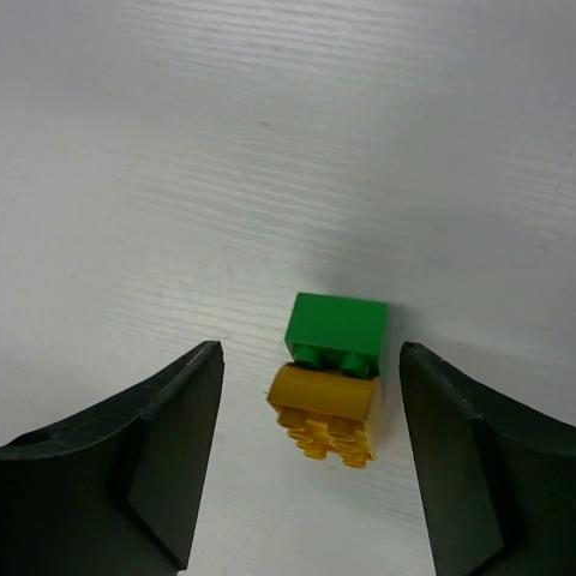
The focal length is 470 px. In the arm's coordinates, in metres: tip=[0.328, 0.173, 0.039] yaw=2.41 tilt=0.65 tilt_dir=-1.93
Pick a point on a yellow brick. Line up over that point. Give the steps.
Yellow brick: at (334, 375)
Going straight down, the gripper lands at: (310, 351)
Error right in the picture ≈ 0.007 m
Error up in the picture ≈ -0.007 m
Picture right, in the arm's axes = (cos(yaw), sin(yaw)) = (cos(2.41), sin(2.41)) = (-0.744, 0.668)
Picture up, in the arm's axes = (-sin(yaw), cos(yaw)) = (-0.668, -0.744)
Move = error right × picture right + error up × picture up = 0.007 × (-0.744, 0.668) + (-0.007) × (-0.668, -0.744) = (-0.001, 0.010) m
Goal = tip + move = (0.328, 0.173) + (-0.001, 0.010) = (0.327, 0.183) m
Length of the move = √((-0.001)² + 0.010²) = 0.010 m
Lined up before moving (within 0.02 m)? 0.010 < 0.02, so yes
